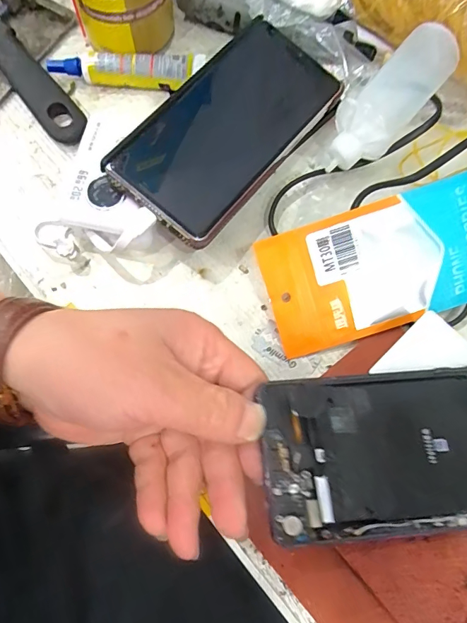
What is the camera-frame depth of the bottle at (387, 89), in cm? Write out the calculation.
Edges: (452, 33), (326, 169)
Physical span across the view ≈ 11.3 cm
Apparent span = √((452 − 326)² + (169 − 33)²) = 185 px
Focal length ≈ 420 px
Depth = focal length × physical span ÷ apparent span = 420 × 11.3 ÷ 185 = 25.7 cm
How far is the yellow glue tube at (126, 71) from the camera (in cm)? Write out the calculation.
Edges: (44, 66), (196, 71)
Physical span across the view ≈ 10.8 cm
Apparent span = √((196 − 44)² + (71 − 66)²) = 152 px
Depth = focal length × physical span ÷ apparent span = 420 × 10.8 ÷ 152 = 29.8 cm
